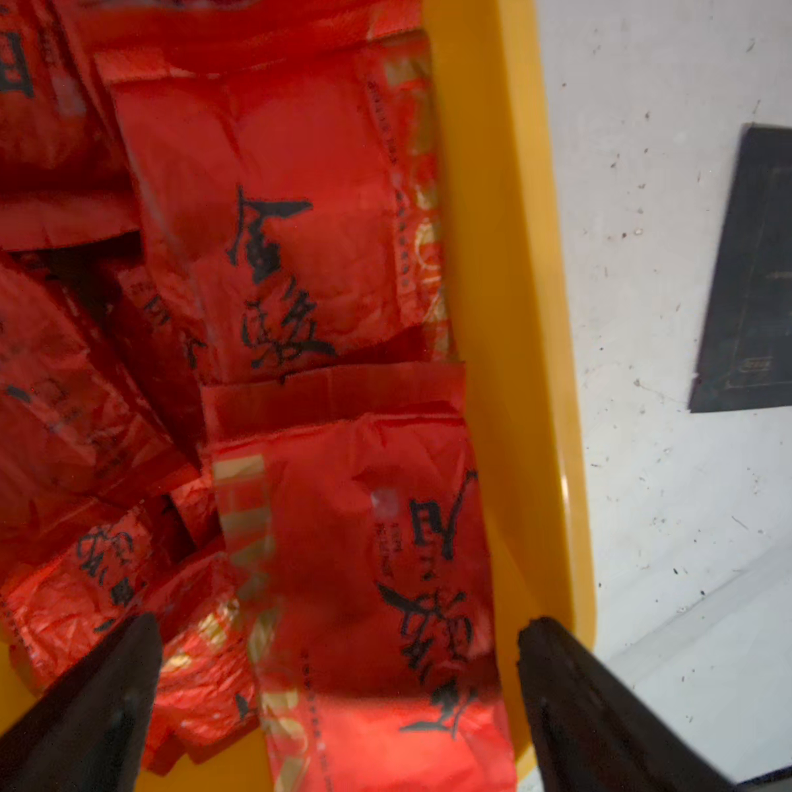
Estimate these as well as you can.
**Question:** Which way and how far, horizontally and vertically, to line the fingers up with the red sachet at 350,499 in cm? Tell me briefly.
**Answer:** 0.1cm right and 2.9cm up.

